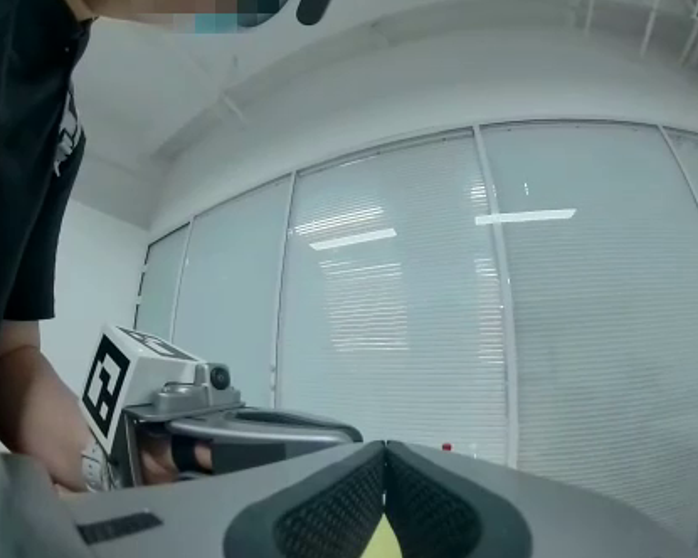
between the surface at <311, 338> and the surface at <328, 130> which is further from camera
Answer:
the surface at <328, 130>
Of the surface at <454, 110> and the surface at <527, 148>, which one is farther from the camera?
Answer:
the surface at <454, 110>
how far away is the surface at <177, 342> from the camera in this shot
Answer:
1.66 meters
